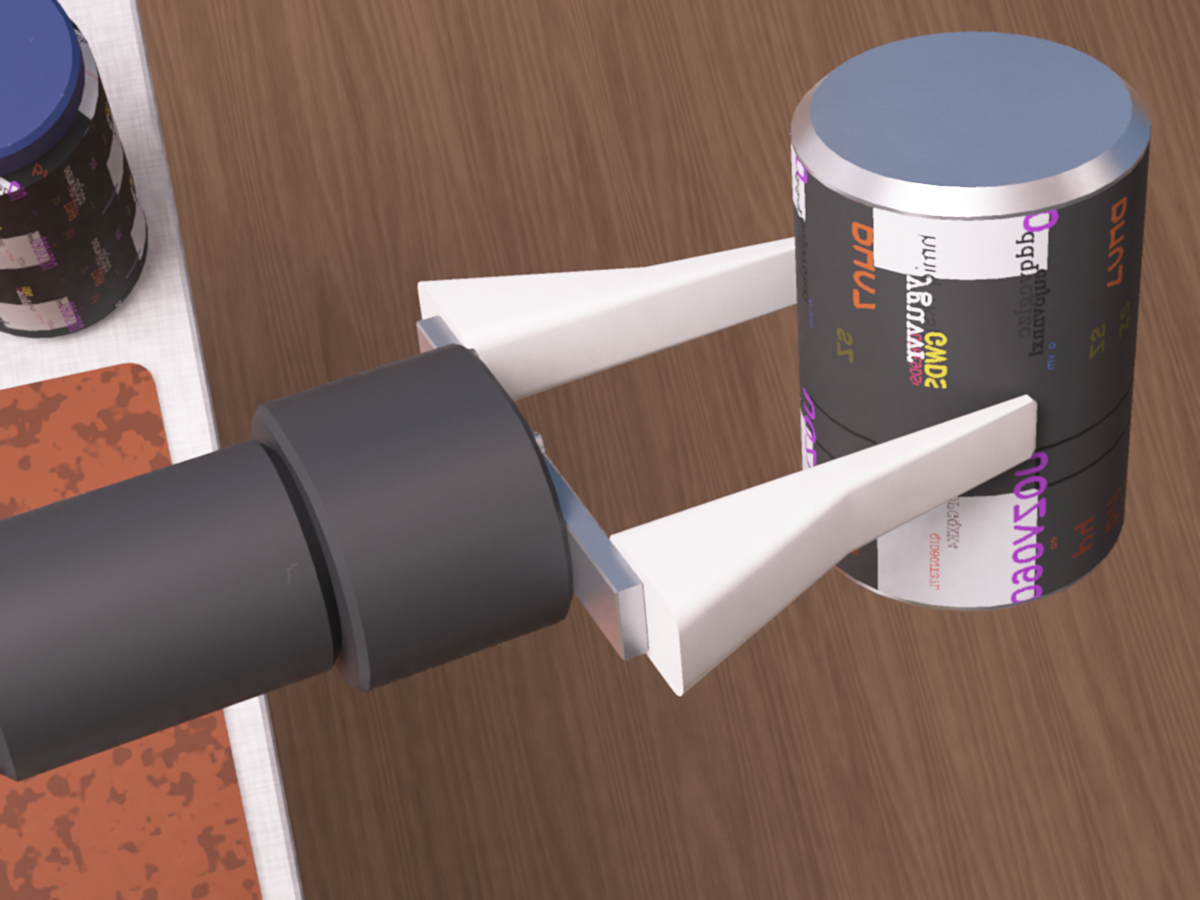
Question: Given 4m, is pixel column 1068, row 714 nearer the camera than that?
Answer: yes

Question: Which is closer to where the photo was taken from, pixel column 789, row 405 or the can at column 974, row 296? Tell me briefly.
Answer: The can at column 974, row 296 is in front.

Question: how far is pixel column 467, row 137 from pixel column 765, row 567 in real life
Report lengths in m. No need to be exact. Tell me briefly.
Answer: About 1.4m, straight-line.

Question: How far apart are pixel column 60, row 173 and the can at column 974, row 296 in real space, point to point, in m? No need to be exact. Tell me briefly.
Answer: They're about 0.4m apart.

Question: Any idea how far pixel column 517, row 568 is from pixel column 1068, row 714, in m? No need to be exact. Tell me briefly.
Answer: Around 1.3m, point to point.

